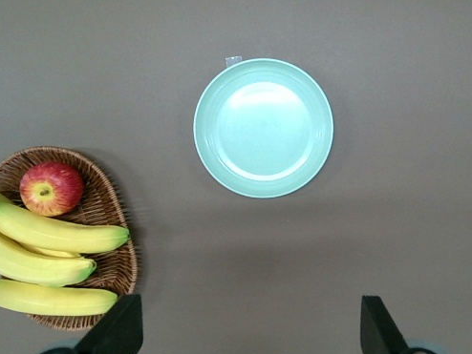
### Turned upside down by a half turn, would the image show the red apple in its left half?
No.

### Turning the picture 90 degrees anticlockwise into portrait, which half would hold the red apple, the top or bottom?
Bottom.

